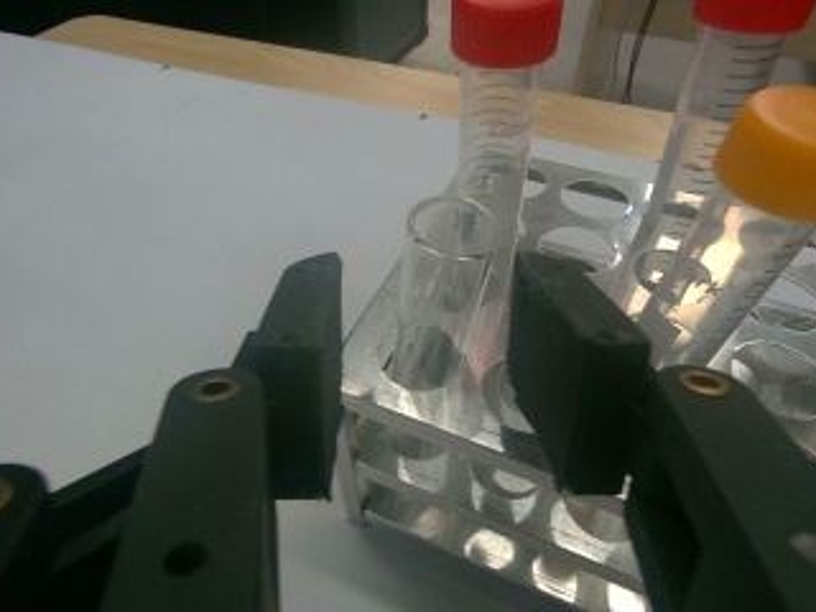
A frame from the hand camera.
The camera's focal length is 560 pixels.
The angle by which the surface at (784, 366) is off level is 2 deg.
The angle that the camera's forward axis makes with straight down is 43 deg.
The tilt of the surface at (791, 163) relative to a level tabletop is 68 deg.
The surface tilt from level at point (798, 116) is 6 deg.
